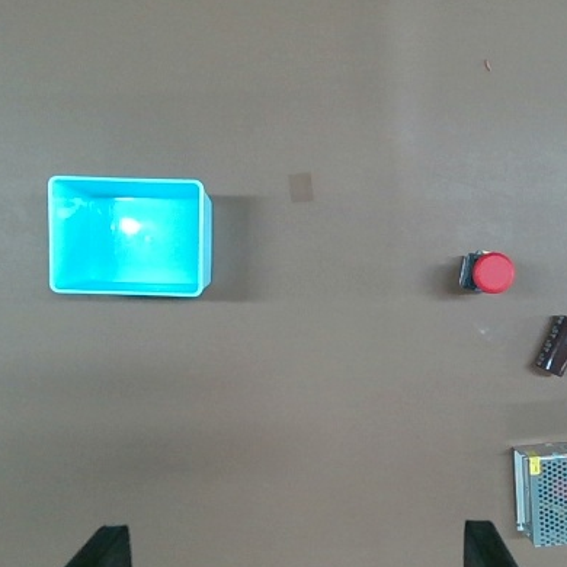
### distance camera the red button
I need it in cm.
around 52.4 centimetres

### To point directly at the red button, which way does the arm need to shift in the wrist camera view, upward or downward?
up

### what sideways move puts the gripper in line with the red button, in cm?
right by 15.8 centimetres

